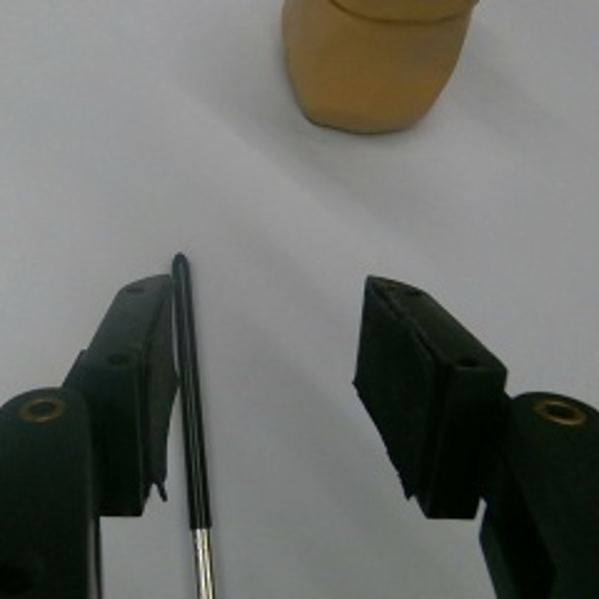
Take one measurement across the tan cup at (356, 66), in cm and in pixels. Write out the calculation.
Physical size: about 6.6 cm
Edges: (288, 66), (452, 66)
Size in pixels = 452 - 288 = 164 px
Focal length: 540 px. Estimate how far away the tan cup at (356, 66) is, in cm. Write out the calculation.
Depth = focal length * physical size / size in pixels = 540 * 6.6 / 164 = 21.7 cm
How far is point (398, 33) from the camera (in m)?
0.194
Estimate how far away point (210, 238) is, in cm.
22.3
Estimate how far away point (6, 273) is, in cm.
21.4
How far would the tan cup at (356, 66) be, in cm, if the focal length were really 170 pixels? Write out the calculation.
Depth = focal length * physical size / size in pixels = 170 * 6.6 / 164 = 6.8 cm
